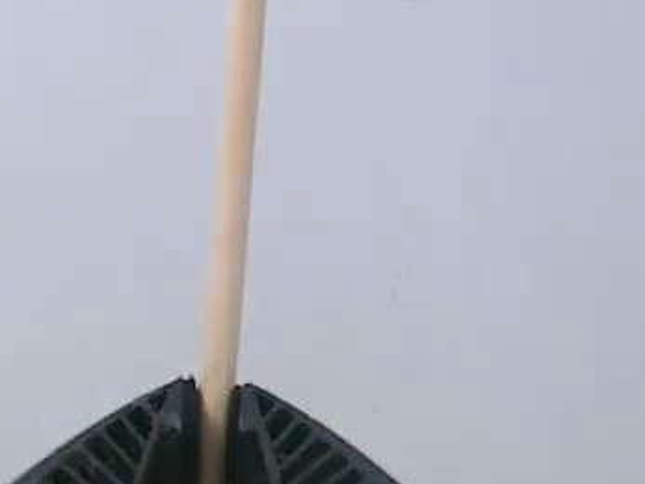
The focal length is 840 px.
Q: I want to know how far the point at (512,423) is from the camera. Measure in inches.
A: 15.3 inches
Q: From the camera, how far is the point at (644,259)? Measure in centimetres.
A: 36.2 centimetres
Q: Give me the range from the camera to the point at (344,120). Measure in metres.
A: 0.401 metres
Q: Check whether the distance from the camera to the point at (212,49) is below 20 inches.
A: yes
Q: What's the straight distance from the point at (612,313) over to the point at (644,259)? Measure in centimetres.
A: 2.6 centimetres
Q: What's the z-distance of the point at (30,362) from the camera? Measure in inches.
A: 19.3 inches
